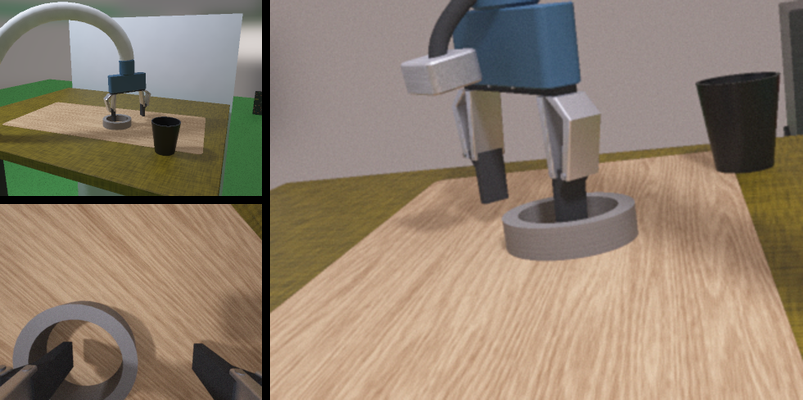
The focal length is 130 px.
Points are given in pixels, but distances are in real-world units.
The distance of the point at x=245, y=325 from the point at x=0, y=311 is about twenty-four centimetres.
The camera sees the point at x=228, y=279 at a depth of twelve centimetres.
In this image, the depth of the point at x=72, y=291 is roughly twelve centimetres.
